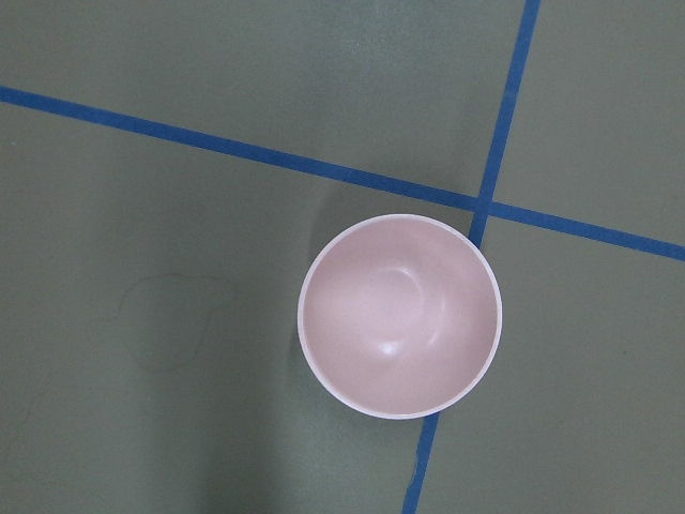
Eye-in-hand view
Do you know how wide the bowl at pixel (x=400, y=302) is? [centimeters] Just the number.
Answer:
12.4
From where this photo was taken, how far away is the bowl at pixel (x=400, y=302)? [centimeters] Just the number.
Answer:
34.8
